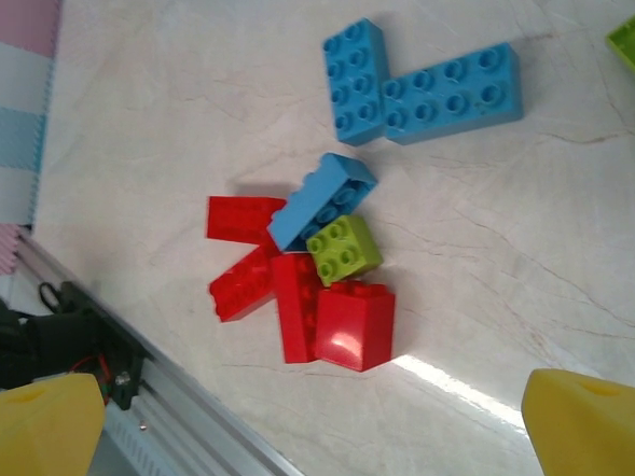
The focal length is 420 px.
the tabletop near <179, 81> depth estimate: 38.0 cm
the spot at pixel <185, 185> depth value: 36.9 cm
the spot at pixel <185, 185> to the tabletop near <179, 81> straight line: 9.8 cm
